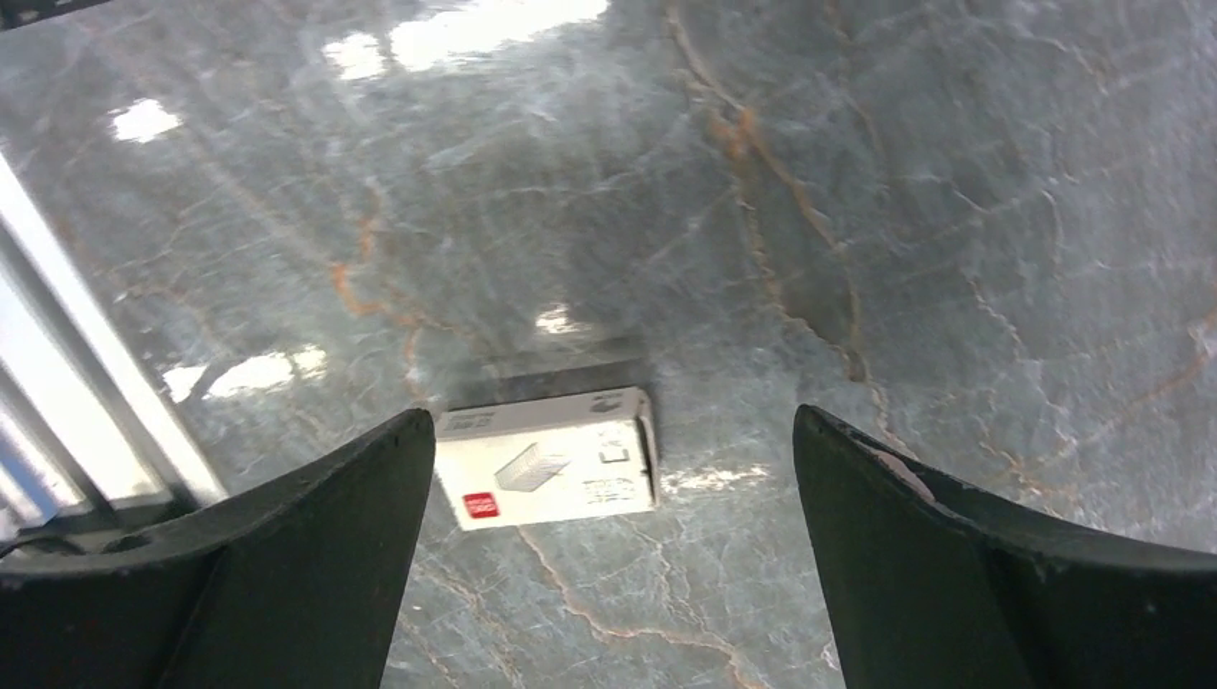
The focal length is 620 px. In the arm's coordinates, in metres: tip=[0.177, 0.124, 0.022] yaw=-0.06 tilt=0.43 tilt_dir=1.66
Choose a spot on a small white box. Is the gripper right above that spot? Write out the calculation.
Small white box: pixel (546, 460)
Going straight down, the gripper lands at: (610, 419)
Gap right in the image ≈ -0.016 m
Gap up in the image ≈ -0.013 m
Image right, in the arm's axes = (cos(yaw), sin(yaw)) = (cos(-0.06), sin(-0.06)) = (0.998, -0.060)
Image up, in the arm's axes = (-sin(yaw), cos(yaw)) = (0.060, 0.998)
Move = gap right · image right + gap up · image up = -0.016 · (0.998, -0.060) + (-0.013) · (0.060, 0.998) = (-0.017, -0.012) m
Goal = tip + move = (0.177, 0.124) + (-0.017, -0.012) = (0.160, 0.112) m
Distance to move = √((-0.017)² + (-0.012)²) = 0.021 m
Lined up (within 0.02 m)? 0.021 ≥ 0.02, so no
